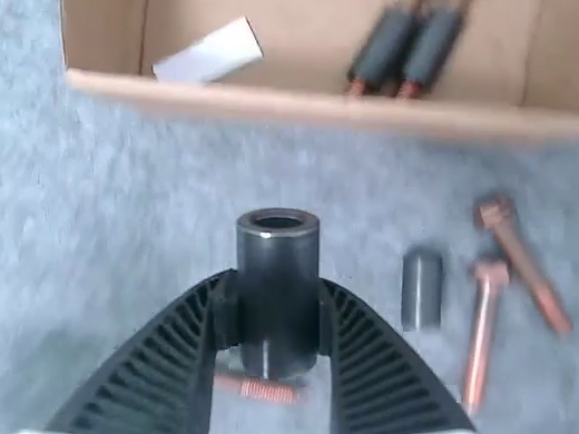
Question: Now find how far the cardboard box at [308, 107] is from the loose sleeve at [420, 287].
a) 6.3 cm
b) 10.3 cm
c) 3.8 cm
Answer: b

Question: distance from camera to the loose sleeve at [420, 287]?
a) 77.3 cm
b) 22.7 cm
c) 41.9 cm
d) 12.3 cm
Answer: b

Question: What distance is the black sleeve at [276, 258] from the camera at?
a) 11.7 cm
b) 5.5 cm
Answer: a

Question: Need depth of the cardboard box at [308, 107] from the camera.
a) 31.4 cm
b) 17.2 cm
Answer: b

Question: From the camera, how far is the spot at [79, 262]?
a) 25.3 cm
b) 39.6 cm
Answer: a

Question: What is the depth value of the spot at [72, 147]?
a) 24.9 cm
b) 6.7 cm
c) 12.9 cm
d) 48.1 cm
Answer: a

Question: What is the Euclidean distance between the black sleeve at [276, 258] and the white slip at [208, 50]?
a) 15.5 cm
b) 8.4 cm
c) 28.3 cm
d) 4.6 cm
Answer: a

